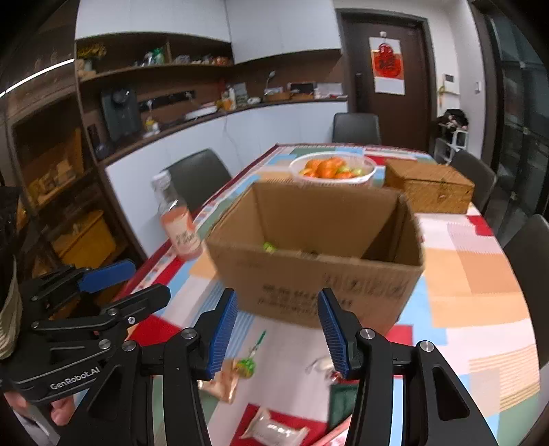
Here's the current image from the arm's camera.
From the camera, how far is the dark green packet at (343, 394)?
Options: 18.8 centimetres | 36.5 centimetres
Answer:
18.8 centimetres
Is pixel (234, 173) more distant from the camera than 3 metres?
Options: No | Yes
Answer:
No
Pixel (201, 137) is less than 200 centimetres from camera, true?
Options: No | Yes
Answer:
Yes
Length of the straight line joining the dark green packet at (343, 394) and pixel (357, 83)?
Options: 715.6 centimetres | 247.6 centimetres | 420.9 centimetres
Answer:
247.6 centimetres
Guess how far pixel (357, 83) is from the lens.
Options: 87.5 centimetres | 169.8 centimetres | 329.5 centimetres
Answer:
169.8 centimetres
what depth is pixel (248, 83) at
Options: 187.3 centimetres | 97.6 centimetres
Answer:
187.3 centimetres
